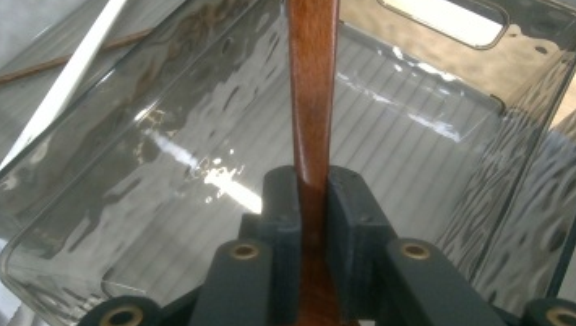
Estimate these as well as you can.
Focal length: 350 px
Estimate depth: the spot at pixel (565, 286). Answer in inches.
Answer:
The spot at pixel (565, 286) sits about 7.9 in away.
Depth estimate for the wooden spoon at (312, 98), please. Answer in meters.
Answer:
I'd say 0.082 m.
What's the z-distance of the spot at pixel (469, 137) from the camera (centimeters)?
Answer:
Its depth is about 24.3 cm.
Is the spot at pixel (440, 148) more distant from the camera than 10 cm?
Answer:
Yes
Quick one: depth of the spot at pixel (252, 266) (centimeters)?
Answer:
Estimated at 6.4 cm.
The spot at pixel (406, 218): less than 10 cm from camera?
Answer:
No
